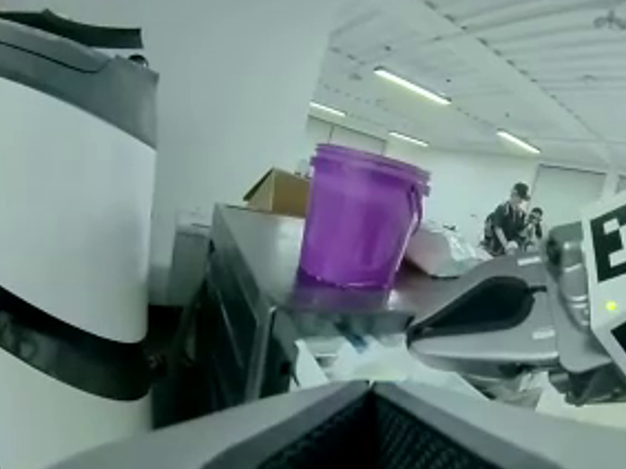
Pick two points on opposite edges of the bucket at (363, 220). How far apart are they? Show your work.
Physical span ≈ 14.5 cm
Opposite edges: (307, 214), (419, 227)
Span in the image = √((419 - 307)² + (227 - 214)²) = 113 px
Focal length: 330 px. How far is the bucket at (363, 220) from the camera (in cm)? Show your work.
Depth = focal length · physical span / span in the image = 330 · 14.5 / 113 = 42.3 cm
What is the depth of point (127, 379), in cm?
38.6
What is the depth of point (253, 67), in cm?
151.2
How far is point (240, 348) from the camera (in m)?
0.367
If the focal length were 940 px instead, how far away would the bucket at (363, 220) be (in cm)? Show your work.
Depth = focal length · physical span / span in the image = 940 · 14.5 / 113 = 120.6 cm
